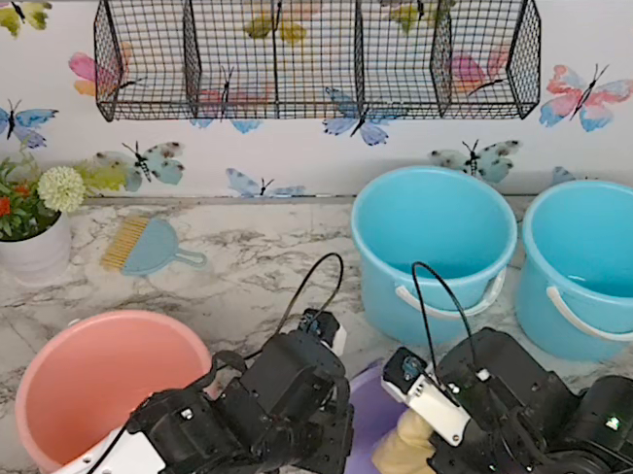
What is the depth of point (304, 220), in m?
1.216
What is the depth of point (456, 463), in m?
0.654
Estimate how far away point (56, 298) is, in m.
1.113
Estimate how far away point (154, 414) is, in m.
0.537
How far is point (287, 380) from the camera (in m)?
0.553
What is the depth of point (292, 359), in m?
0.559
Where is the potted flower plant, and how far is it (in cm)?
(23, 217), 102.1 cm
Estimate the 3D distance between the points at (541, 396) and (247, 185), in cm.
79.3
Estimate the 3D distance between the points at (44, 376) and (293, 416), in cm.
36.4
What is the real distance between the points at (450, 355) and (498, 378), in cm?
6.4
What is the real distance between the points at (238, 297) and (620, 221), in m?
0.550
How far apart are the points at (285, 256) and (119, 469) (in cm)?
69.5
